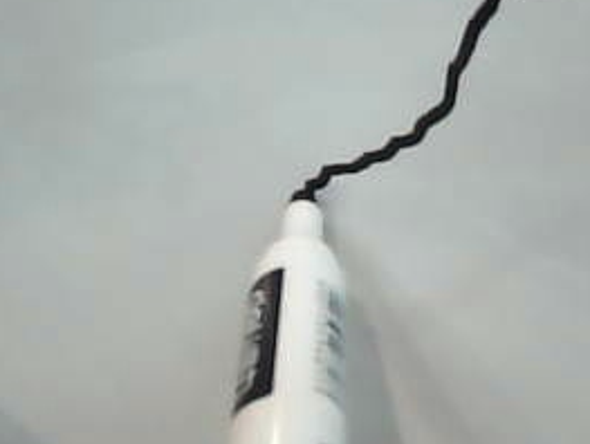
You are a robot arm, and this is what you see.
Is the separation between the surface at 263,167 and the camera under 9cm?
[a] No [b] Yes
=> [a] No
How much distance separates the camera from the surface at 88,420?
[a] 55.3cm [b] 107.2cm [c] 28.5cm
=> [c] 28.5cm
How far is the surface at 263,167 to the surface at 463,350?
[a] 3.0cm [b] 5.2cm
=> [b] 5.2cm
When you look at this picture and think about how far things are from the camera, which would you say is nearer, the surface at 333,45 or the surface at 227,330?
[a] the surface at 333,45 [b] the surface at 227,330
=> [a] the surface at 333,45
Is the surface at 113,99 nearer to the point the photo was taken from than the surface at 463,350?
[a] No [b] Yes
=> [a] No
